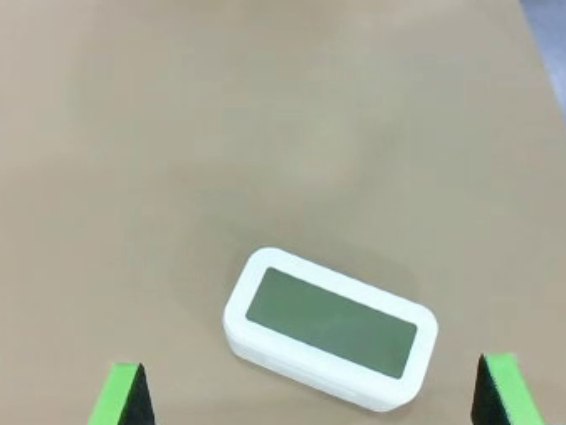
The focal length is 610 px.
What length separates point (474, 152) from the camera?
0.517 meters

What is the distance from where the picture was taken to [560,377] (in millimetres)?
427

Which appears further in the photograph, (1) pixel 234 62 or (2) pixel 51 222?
(1) pixel 234 62

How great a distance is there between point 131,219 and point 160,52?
172 mm

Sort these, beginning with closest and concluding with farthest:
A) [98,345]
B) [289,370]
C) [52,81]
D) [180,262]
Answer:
[289,370], [98,345], [180,262], [52,81]

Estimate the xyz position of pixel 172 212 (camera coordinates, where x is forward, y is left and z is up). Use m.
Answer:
(0.473, 0.087, 0.000)

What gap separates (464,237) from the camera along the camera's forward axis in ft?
1.570

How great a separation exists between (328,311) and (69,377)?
190 mm

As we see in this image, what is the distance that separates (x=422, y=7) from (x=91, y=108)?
1.131 ft

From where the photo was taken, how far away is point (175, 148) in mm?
500

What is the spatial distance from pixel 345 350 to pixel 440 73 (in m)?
0.301

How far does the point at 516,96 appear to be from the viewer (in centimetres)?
55.0

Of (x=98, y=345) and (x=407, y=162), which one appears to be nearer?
(x=98, y=345)

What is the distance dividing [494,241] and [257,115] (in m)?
0.225

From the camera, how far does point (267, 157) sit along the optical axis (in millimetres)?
502

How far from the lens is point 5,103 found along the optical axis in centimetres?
51.3

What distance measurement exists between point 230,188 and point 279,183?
3.9 centimetres

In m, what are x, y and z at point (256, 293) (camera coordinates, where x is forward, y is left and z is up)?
(0.398, 0.018, -0.053)

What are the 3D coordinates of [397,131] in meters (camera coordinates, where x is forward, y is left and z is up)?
(0.522, -0.099, 0.070)

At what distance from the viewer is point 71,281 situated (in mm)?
441

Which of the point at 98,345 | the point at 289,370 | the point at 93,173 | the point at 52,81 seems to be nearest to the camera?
the point at 289,370

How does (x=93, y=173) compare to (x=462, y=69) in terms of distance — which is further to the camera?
(x=462, y=69)

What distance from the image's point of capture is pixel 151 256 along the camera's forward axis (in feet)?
1.493
